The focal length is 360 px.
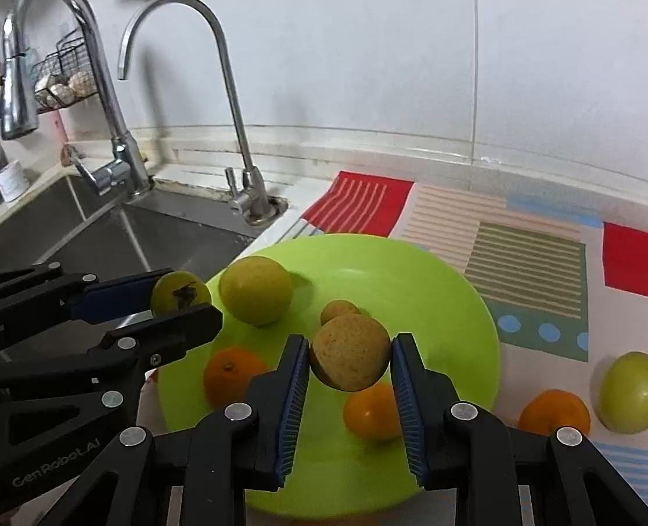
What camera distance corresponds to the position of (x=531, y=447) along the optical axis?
2.54 inches

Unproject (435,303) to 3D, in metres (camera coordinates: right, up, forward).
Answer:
(0.078, -0.029, 0.241)

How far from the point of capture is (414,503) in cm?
15.2

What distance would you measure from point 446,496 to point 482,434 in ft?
0.40

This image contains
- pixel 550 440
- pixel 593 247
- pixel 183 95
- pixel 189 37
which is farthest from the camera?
pixel 183 95

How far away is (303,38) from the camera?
344 millimetres

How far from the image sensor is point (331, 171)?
0.42 meters

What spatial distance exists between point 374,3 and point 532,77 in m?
0.17

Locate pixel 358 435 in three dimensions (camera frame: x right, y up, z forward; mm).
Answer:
(17, -91, 172)

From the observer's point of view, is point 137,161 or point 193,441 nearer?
point 193,441

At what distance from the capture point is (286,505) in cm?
14.6

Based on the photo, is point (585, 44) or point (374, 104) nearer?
point (585, 44)

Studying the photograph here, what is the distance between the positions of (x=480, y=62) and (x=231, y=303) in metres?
0.30

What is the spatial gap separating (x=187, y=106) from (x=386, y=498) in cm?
56.6

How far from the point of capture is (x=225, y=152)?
499mm

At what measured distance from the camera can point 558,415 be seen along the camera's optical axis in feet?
0.46

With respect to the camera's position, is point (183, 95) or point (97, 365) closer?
point (97, 365)

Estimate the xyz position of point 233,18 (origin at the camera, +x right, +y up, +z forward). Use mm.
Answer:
(-120, 304, 363)

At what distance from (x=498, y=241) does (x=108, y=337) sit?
304mm

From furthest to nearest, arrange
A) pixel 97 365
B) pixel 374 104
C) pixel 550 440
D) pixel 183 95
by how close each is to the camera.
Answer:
pixel 183 95
pixel 374 104
pixel 97 365
pixel 550 440

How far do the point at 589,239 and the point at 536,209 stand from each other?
6.3 cm

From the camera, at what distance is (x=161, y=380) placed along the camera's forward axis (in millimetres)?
210

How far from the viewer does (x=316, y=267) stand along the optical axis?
0.29m
